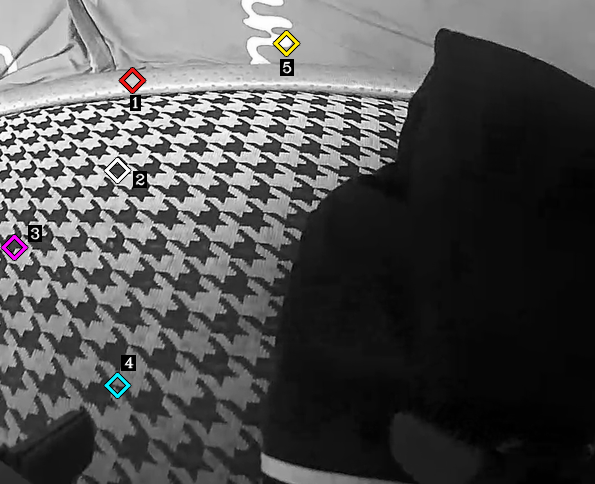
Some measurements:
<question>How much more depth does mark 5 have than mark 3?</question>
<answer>11.9 cm</answer>
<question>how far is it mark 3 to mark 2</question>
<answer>8.3 cm</answer>
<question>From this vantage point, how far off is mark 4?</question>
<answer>19.1 cm</answer>
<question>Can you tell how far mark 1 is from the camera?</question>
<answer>37.0 cm</answer>
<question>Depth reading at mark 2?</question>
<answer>29.3 cm</answer>
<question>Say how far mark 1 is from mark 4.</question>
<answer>27.5 cm</answer>
